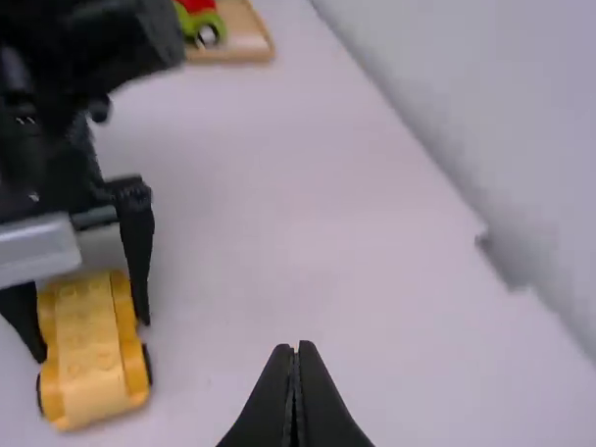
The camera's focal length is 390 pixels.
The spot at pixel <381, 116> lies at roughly 51.9 centimeters from the camera.
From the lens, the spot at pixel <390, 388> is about 28.8 centimeters away.
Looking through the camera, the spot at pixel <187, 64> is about 48.5 centimeters away.
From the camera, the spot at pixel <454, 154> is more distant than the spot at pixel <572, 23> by 13.6 centimeters.
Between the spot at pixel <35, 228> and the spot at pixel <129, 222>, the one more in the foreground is the spot at pixel <35, 228>.
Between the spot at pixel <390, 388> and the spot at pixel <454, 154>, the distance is 31.2 centimeters.
